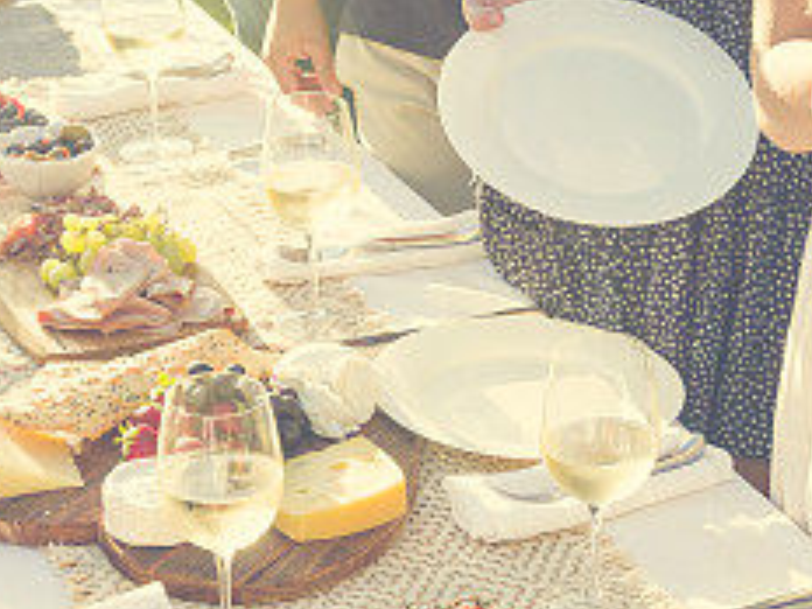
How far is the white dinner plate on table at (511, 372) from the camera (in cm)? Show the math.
Edge pixels: (378, 402), (679, 378)
Physical size ≈ 36.9 cm
Size in pixels = sqrt((679 - 378)^2 + (402 - 378)^2) = 302 px
Focal length ≈ 2060 px
Depth = focal length * physical size / size in pixels = 2060 * 36.9 / 302 = 251.7 cm
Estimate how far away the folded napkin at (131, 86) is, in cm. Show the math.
Edge pixels: (37, 100), (253, 71)
Physical size ≈ 37.4 cm
Size in pixels = sqrt((253 - 37)^2 + (100 - 71)^2) = 218 px
Depth = focal length * physical size / size in pixels = 2060 * 37.4 / 218 = 353.4 cm
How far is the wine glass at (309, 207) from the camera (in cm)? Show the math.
Edge pixels: (309, 108), (309, 318)
Physical size ≈ 27.1 cm
Size in pixels = 318 - 108 = 210 px
Depth = focal length * physical size / size in pixels = 2060 * 27.1 / 210 = 265.8 cm
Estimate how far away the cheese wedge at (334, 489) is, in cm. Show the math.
Edge pixels: (278, 505), (409, 505)
Physical size ≈ 14.2 cm
Size in pixels = 409 - 278 = 131 px
Depth = focal length * physical size / size in pixels = 2060 * 14.2 / 131 = 223.3 cm
